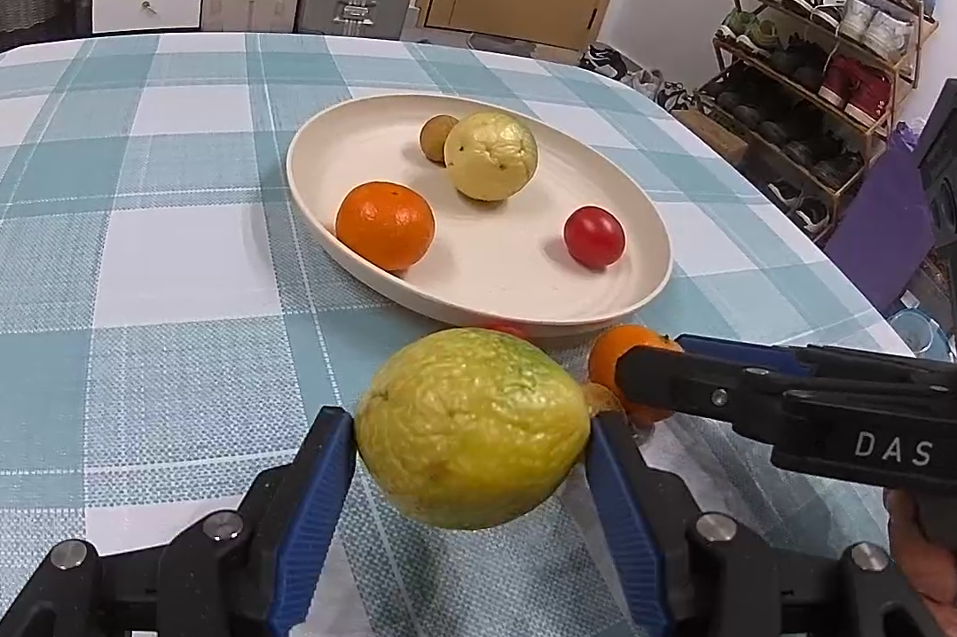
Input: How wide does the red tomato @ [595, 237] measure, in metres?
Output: 0.035 metres or so.
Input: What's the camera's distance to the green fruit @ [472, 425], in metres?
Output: It's 0.104 metres away.
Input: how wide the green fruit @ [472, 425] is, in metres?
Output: Close to 0.046 metres.
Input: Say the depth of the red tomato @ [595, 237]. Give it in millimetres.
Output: Maybe 290 millimetres.
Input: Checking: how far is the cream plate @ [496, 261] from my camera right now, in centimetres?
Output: I'd say 27.8 centimetres.
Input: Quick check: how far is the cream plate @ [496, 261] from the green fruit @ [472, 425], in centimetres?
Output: That's roughly 17.9 centimetres.
